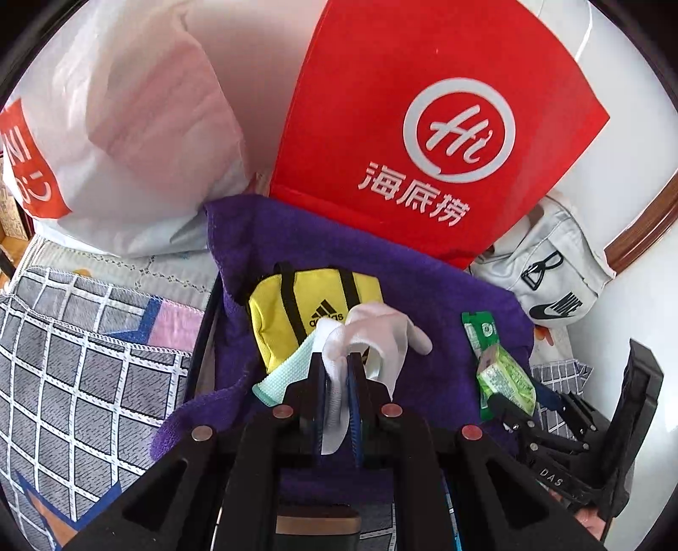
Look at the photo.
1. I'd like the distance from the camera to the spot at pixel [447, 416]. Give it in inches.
7.9 inches
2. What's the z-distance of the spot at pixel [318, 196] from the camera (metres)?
0.202 metres
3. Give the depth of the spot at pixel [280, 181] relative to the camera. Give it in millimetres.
194 millimetres
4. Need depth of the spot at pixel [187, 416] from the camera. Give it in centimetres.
11.1 centimetres
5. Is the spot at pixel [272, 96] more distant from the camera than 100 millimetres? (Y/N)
Y
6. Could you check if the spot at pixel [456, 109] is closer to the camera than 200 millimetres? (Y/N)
Y
